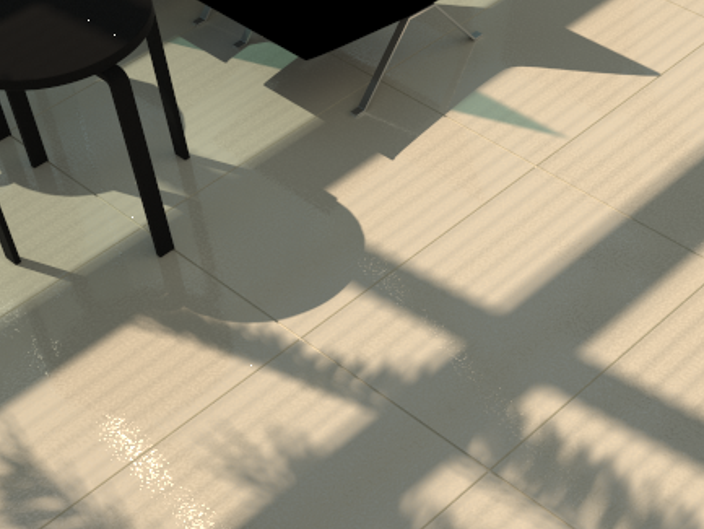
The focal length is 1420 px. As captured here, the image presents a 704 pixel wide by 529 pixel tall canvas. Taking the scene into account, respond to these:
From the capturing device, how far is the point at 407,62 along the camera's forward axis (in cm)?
561

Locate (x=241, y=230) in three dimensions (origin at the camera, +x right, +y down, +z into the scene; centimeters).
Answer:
(-37, -11, 497)

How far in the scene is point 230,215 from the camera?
5039 millimetres

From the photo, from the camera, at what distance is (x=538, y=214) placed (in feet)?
16.0

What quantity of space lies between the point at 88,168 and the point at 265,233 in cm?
79

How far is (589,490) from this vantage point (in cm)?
398

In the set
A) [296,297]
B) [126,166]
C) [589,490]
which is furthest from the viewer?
[126,166]

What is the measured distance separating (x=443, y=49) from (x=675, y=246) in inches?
56.3

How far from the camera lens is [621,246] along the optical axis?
4.72m

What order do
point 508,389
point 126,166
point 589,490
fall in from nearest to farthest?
1. point 589,490
2. point 508,389
3. point 126,166

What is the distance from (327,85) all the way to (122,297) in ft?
4.22

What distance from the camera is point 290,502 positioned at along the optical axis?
13.4 feet

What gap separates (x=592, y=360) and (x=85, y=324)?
1647 mm

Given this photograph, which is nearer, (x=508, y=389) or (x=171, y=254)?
(x=508, y=389)

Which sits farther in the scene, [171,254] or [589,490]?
[171,254]

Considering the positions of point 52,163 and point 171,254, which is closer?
point 171,254

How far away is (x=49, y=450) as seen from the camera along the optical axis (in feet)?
14.2

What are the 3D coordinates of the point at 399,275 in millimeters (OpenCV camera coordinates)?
(159, 41, 4724)

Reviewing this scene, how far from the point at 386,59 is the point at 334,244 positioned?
877mm

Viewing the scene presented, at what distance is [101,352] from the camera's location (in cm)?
460

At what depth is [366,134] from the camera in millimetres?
5303

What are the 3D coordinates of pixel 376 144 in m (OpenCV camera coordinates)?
(0.09, -0.43, 5.25)

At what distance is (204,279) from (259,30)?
1.00 metres
